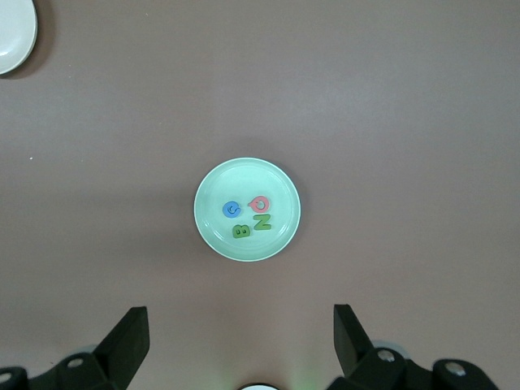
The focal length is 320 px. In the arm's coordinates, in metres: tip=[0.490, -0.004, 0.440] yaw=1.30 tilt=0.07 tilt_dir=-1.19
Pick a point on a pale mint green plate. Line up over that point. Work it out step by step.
Pale mint green plate: at (244, 231)
Where the gripper would land: (266, 191)
Offset right in the picture: about -0.043 m
Offset up in the picture: about -0.077 m
Picture right, in the arm's axes = (cos(yaw), sin(yaw)) = (cos(1.30), sin(1.30)) = (0.267, 0.964)
Picture up, in the arm's axes = (-sin(yaw), cos(yaw)) = (-0.964, 0.267)
Move = offset right * picture right + offset up * picture up = -0.043 * (0.267, 0.964) + (-0.077) * (-0.964, 0.267) = (0.063, -0.062) m
New position = tip + move = (0.490, -0.004) + (0.063, -0.062) = (0.553, -0.066) m
Distance to move = sqrt(0.063^2 + (-0.062)^2) = 0.088 m
Already lined up (within 0.02 m)? 0.088 >= 0.02, so no
